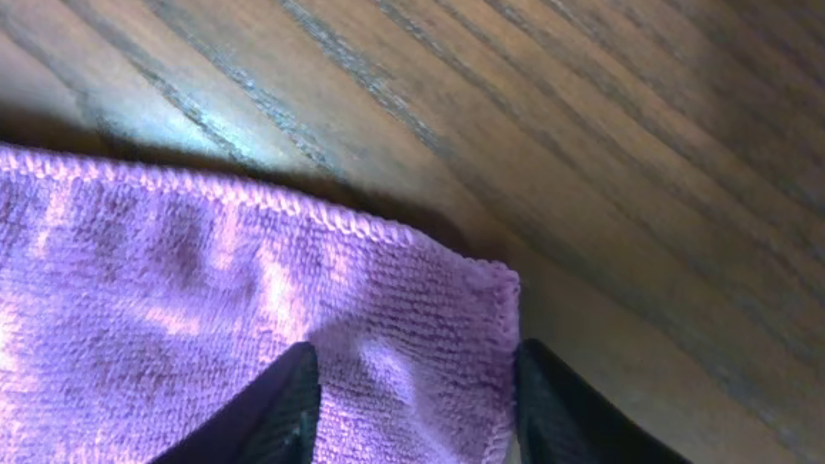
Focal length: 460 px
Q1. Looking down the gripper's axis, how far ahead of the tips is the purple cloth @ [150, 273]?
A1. 0.3 inches

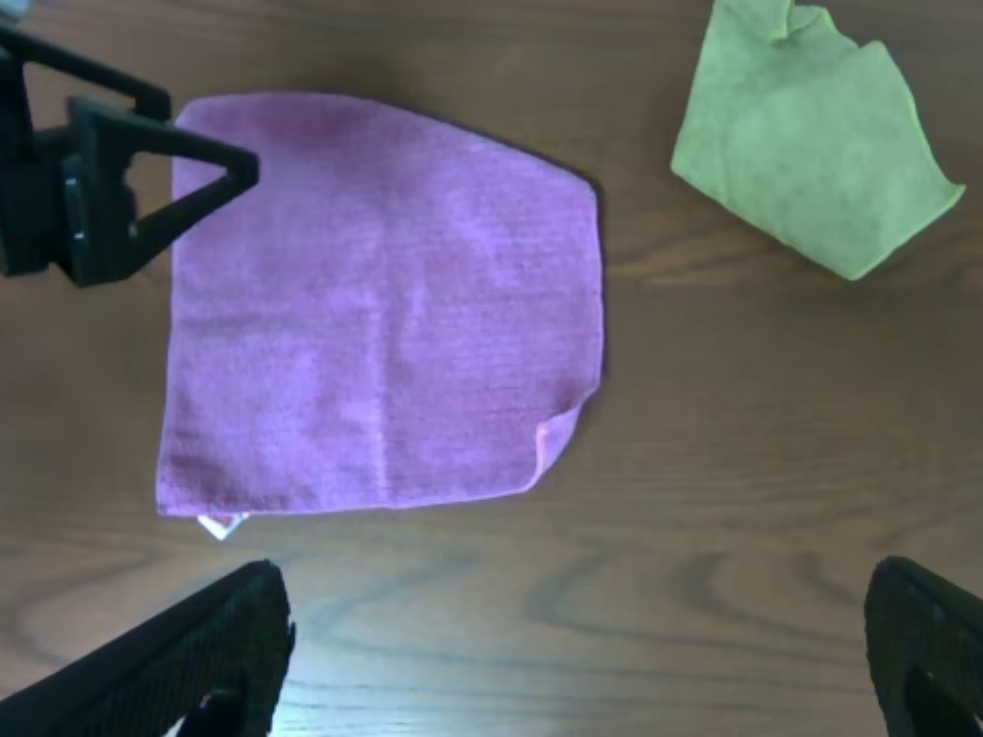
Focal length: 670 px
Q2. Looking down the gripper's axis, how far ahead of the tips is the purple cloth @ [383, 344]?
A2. 13.3 inches

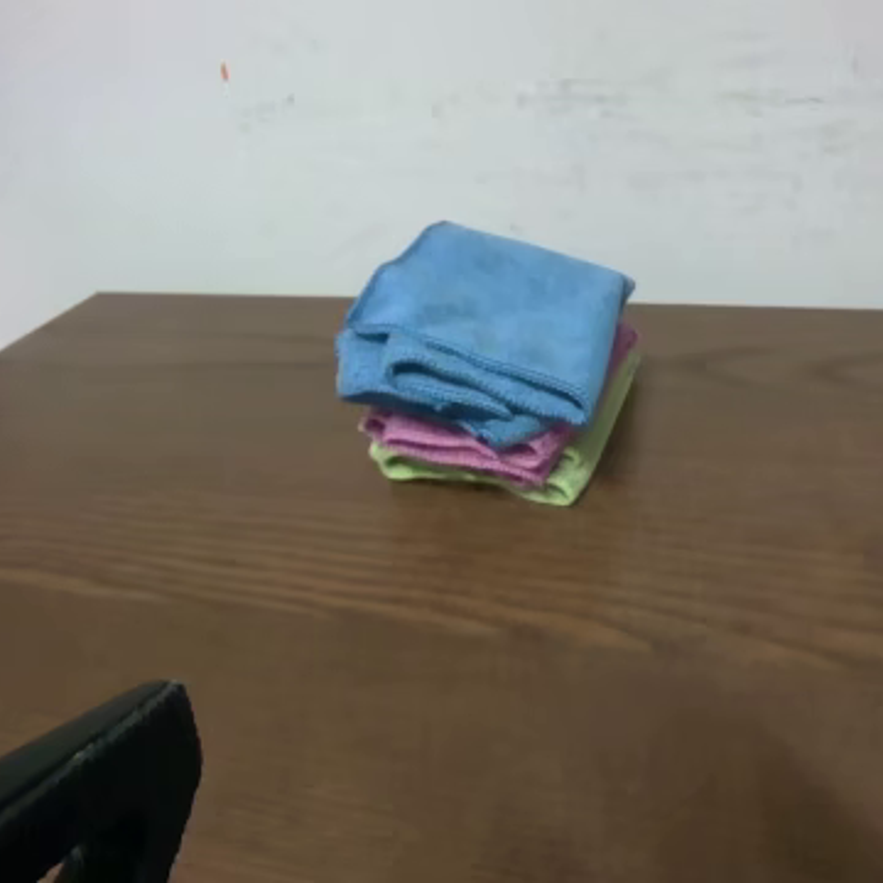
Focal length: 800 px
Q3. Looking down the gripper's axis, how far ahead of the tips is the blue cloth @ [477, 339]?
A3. 11.4 inches

